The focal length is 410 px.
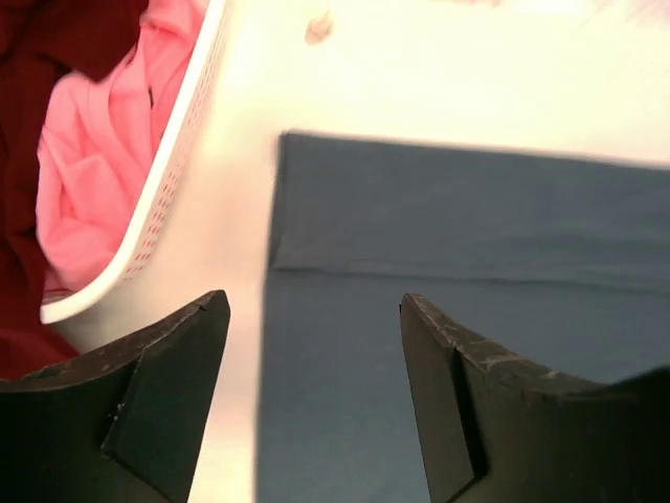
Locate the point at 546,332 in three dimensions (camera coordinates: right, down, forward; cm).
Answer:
(18.5, 6.5, 34.3)

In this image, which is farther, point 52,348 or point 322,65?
point 322,65

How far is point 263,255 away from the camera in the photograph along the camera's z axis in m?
0.351

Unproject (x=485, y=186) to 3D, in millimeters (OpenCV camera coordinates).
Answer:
(139, -61, 360)

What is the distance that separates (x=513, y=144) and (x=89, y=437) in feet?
1.280

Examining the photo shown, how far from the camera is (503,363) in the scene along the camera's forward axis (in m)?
0.083

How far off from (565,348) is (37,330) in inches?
15.66

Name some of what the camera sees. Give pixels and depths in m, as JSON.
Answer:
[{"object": "pink t-shirt", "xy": [94, 178], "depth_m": 0.324}, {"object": "white plastic laundry basket", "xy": [178, 147], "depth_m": 0.300}]

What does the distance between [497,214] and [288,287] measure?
191 mm

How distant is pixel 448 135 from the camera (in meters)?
0.370

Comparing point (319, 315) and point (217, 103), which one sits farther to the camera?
point (217, 103)

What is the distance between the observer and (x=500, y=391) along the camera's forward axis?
0.064 meters

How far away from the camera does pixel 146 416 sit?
3.41 inches

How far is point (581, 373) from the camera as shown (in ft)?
1.109

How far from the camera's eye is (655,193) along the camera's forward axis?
1.185 feet

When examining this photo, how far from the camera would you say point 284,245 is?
35.0cm

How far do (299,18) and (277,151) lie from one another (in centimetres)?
13.5

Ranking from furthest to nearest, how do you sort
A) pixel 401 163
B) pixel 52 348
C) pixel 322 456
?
pixel 401 163, pixel 322 456, pixel 52 348
